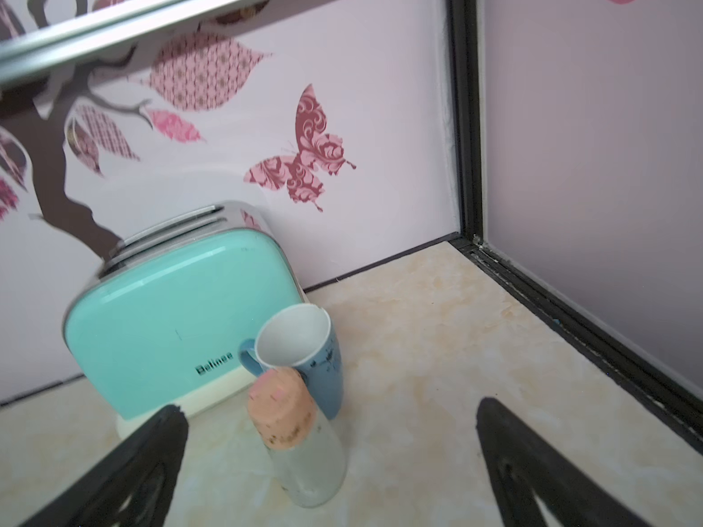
Tell me the distance between the camera and the mint toaster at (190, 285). Report lengths in centimeters. Round it. Leave out the unit. Answer: 34
Lateral offset direction of the mint toaster relative to the TCP: left or right? Answer: left
